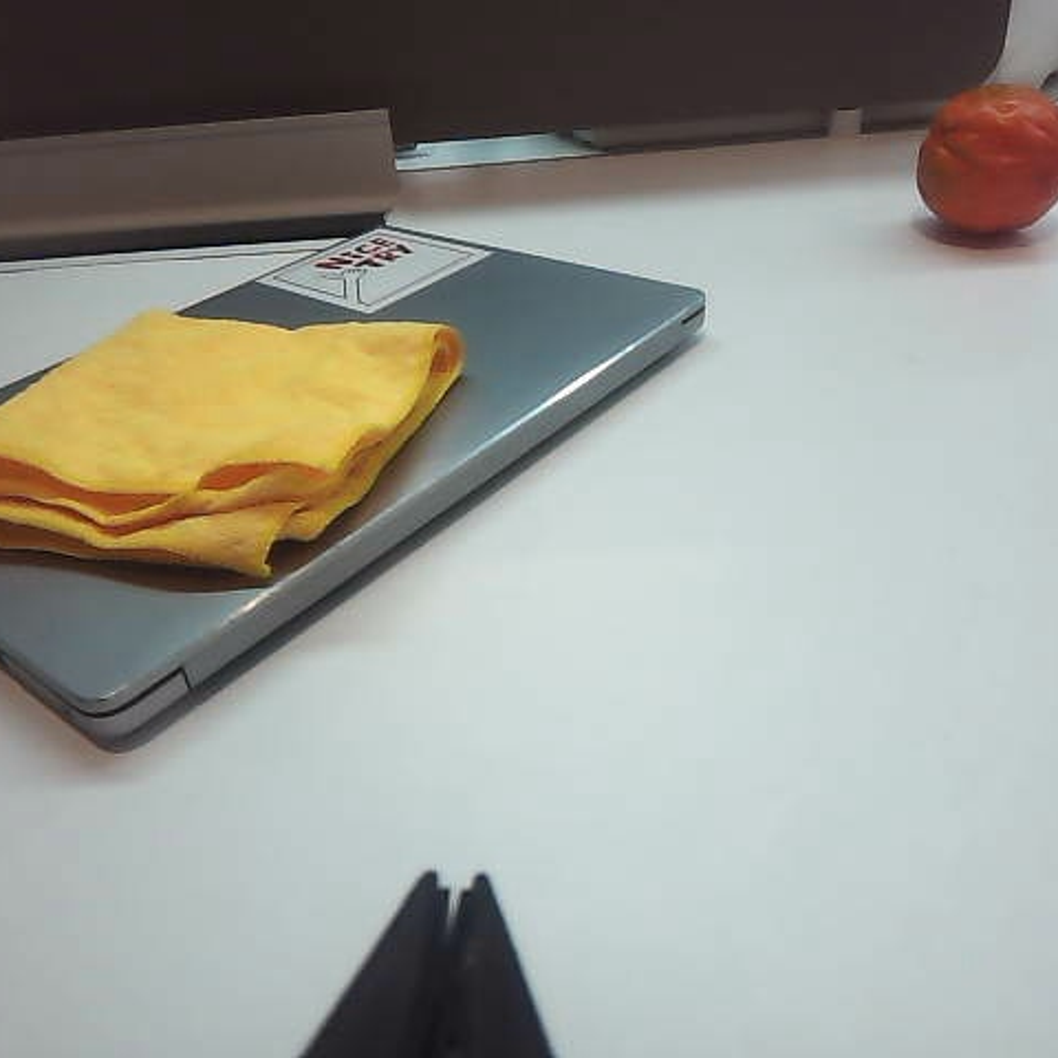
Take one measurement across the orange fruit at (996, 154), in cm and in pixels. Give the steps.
True size ≈ 7.4 cm
Opposite edges: (996, 84), (996, 230)
Apparent size = 230 − 84 = 146 px
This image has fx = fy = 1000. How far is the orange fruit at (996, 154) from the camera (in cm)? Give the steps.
Depth = focal length × true size ÷ apparent size = 1000 × 7.4 ÷ 146 = 50.7 cm
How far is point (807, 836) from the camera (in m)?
0.248
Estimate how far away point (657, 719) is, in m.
0.282
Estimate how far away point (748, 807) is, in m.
0.256
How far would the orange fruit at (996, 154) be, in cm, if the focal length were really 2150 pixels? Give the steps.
Depth = focal length × true size ÷ apparent size = 2150 × 7.4 ÷ 146 = 109.0 cm
